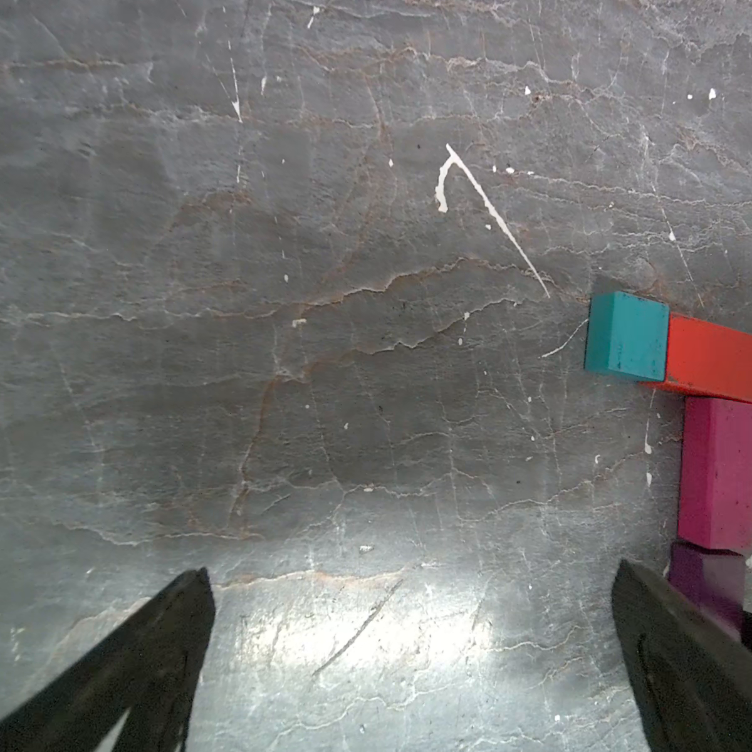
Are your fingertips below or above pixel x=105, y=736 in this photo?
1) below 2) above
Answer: 2
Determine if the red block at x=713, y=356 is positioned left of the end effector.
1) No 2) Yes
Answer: 1
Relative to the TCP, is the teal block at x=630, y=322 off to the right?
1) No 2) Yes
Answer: 2
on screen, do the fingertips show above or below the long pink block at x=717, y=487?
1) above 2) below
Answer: 2
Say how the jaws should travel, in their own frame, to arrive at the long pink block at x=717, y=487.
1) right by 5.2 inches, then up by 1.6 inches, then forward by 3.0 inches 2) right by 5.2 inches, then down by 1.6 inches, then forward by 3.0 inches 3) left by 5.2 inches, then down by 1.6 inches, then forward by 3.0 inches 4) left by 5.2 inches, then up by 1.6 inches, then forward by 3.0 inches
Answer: 2
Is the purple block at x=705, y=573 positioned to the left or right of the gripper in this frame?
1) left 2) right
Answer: 2
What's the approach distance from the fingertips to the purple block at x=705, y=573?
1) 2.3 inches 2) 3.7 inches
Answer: 1
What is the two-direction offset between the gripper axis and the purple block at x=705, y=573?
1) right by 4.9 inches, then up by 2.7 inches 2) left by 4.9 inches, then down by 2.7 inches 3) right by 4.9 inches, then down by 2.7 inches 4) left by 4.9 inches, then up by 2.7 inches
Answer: 3
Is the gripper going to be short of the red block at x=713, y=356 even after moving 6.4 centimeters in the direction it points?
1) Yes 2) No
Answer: 1
